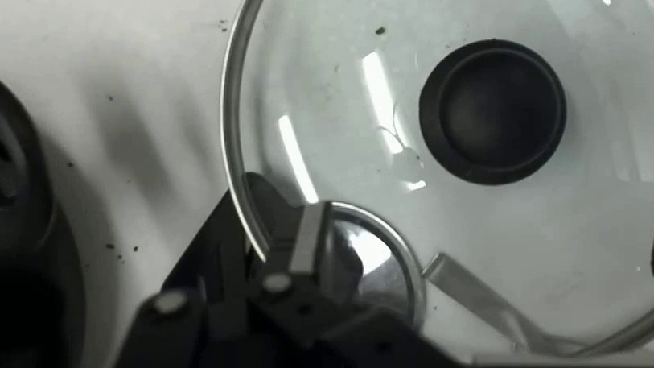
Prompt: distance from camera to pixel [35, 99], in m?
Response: 0.351 meters.

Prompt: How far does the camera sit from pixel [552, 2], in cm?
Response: 26.9 centimeters.

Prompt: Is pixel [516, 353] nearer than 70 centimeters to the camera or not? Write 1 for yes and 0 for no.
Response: 1

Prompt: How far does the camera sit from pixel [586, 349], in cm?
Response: 28.4 centimeters.

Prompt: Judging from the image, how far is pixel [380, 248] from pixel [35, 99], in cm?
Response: 21.4 centimeters.

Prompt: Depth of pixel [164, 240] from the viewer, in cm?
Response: 34.2 centimeters.

